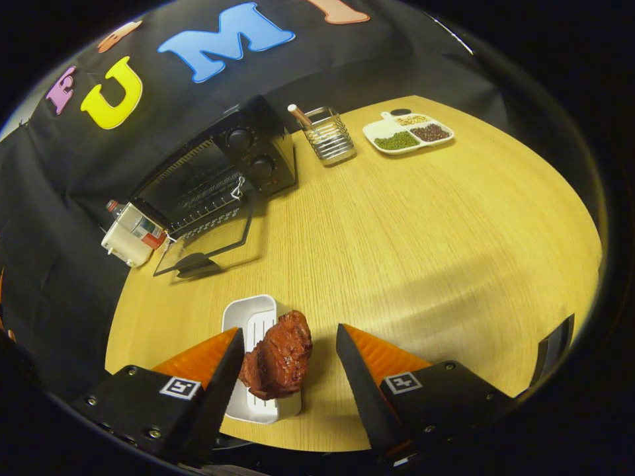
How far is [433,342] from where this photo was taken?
0.466ft

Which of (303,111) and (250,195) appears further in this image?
(303,111)

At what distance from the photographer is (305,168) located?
0.399 m

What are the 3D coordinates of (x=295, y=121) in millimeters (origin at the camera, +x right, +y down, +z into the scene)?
(-49, -371, 513)

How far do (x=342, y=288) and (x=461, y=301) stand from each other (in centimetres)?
12.4

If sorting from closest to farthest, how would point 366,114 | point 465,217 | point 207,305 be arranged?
1. point 465,217
2. point 207,305
3. point 366,114

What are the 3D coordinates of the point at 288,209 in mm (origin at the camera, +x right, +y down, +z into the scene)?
(-46, -52, 338)

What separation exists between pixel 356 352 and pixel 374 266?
0.405 feet

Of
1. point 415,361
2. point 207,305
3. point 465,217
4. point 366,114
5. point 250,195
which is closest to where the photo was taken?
point 415,361

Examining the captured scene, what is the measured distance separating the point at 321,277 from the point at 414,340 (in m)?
0.126

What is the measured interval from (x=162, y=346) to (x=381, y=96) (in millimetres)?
844

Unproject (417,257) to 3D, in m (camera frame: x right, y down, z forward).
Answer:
(0.103, 0.022, 0.200)

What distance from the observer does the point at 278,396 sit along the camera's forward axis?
0.349 ft

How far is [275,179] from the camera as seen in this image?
0.340 m

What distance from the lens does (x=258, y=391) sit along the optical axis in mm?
107

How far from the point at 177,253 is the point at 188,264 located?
10.1 centimetres

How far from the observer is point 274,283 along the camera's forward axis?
0.254 meters

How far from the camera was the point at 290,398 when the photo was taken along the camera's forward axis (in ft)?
0.435

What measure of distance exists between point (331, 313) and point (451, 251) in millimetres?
143

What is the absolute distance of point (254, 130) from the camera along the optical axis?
258 millimetres

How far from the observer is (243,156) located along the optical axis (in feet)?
0.941

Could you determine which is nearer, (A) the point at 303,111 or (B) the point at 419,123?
(B) the point at 419,123
